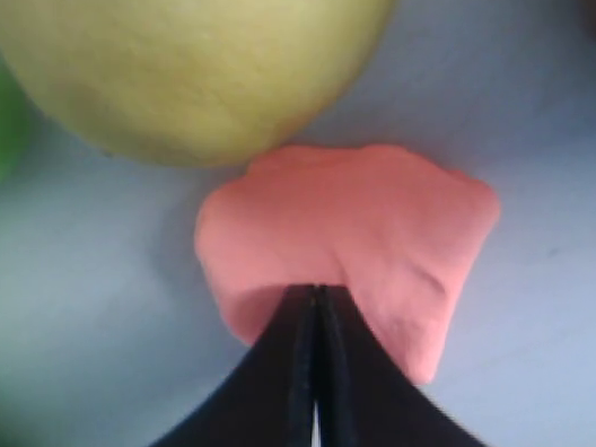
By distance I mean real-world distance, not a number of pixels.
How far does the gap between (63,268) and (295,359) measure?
7.8 centimetres

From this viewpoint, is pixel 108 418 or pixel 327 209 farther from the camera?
pixel 108 418

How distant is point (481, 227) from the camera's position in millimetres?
122

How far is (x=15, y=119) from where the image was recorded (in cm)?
10.9

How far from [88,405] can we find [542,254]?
0.124 m

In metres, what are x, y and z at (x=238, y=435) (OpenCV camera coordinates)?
(-0.007, 0.024, 0.068)

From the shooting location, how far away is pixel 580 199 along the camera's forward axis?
132 millimetres

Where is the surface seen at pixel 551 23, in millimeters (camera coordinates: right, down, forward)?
(55, -43, 117)

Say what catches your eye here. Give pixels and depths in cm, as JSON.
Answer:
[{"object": "round yellow fruit", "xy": [194, 35], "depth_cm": 6.6}]

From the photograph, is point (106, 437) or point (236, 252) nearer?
point (236, 252)

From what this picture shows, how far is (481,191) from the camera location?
122 millimetres

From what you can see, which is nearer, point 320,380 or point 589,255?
point 320,380

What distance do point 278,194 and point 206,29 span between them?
0.061 metres

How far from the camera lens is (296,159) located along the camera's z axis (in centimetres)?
12.4

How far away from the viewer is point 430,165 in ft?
0.400

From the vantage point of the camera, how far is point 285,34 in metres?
0.069

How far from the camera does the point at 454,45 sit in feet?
0.390

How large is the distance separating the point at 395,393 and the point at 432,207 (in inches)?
2.11
